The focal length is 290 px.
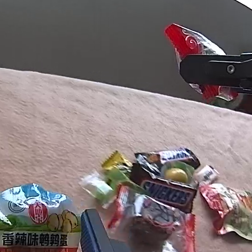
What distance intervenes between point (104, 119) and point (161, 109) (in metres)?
0.114

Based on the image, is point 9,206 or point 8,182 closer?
point 9,206

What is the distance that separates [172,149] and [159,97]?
12.1 cm

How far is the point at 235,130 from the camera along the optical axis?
50.5 centimetres

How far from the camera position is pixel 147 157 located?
328 mm

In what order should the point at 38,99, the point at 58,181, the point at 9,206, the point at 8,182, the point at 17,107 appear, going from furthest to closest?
the point at 38,99 > the point at 17,107 > the point at 58,181 > the point at 8,182 > the point at 9,206

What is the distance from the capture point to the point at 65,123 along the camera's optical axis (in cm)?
32.7

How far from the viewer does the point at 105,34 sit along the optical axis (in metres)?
0.838

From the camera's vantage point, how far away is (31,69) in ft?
2.728

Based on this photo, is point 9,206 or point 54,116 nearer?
point 9,206

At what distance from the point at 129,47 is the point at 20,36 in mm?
335

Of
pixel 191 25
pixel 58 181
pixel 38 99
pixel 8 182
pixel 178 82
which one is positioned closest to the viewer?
pixel 8 182

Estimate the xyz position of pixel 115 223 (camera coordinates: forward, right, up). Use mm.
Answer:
(230, -6, -79)

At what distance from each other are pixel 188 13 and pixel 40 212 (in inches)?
35.84

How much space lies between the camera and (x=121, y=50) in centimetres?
89.5

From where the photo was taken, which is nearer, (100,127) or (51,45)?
(100,127)

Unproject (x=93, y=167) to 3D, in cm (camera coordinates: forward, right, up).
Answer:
(29.3, -3.3, -4.2)

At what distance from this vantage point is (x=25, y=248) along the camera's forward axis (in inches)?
3.73

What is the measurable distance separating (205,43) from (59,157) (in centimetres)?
18.3

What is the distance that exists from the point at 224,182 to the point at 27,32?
64.7cm

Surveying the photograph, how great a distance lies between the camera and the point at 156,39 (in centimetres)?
90.9

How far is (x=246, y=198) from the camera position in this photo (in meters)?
0.345

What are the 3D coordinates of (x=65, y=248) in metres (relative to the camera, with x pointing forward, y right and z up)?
(0.101, -0.021, -0.046)
